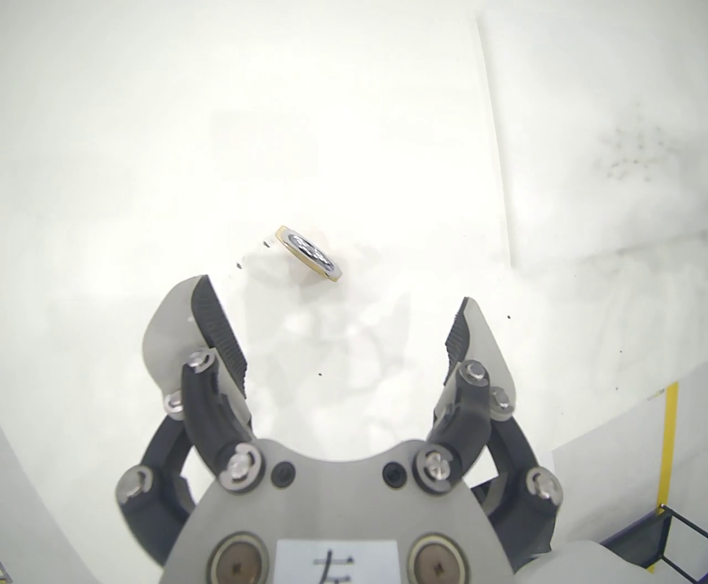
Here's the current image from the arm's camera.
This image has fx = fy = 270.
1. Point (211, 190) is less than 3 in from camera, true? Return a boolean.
False
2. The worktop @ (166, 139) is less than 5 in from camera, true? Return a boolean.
False
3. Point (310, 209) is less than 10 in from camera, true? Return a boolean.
True
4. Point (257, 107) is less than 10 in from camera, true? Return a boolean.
True
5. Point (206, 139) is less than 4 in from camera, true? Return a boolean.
False
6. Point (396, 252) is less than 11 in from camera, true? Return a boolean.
True
